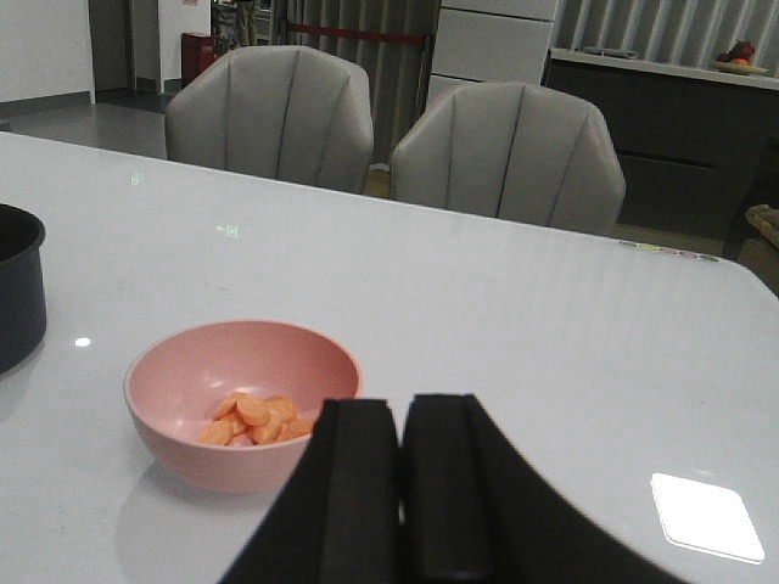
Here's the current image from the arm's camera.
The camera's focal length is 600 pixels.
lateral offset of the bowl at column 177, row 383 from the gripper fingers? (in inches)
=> 5.4 in to the left
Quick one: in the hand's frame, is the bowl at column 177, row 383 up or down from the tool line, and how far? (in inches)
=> 5.0 in down
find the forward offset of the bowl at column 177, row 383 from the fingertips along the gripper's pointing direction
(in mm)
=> 235 mm
